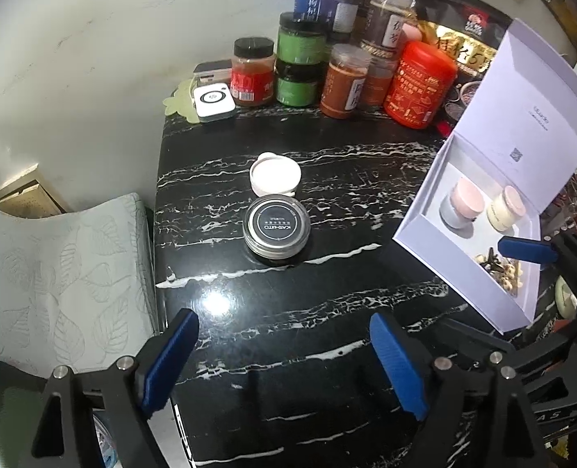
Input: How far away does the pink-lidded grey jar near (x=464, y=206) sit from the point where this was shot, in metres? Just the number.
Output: 0.262
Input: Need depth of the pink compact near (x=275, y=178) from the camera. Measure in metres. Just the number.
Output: 0.285
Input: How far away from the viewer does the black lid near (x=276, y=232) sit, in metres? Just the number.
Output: 0.247
